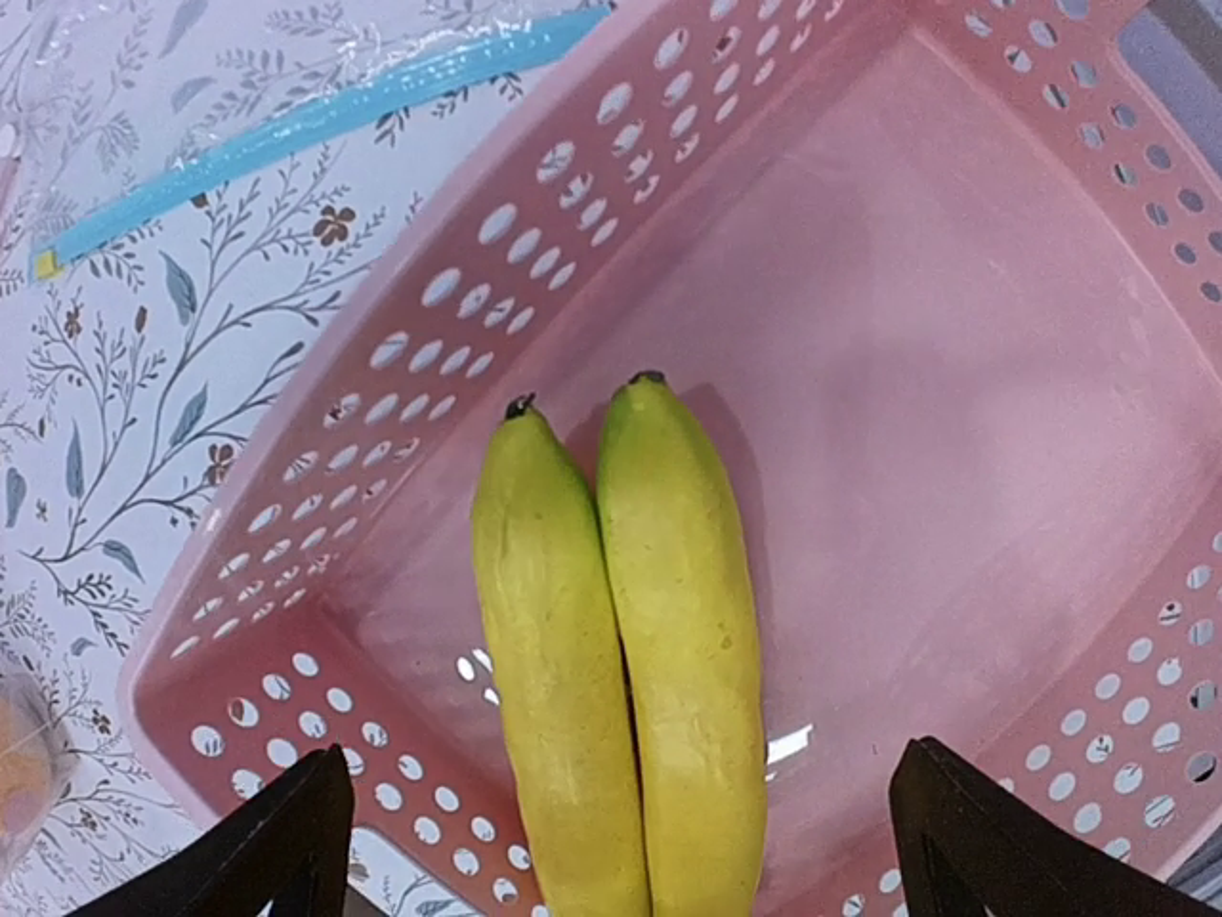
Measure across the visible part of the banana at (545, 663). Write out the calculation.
Physical size ≈ 3.0 cm
Opposite edges: (494, 673), (618, 650)
Size in pixels = √((618 − 494)² + (673 − 650)²) = 126 px
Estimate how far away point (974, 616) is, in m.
0.169
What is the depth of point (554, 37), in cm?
16.9
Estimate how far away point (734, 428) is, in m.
0.173
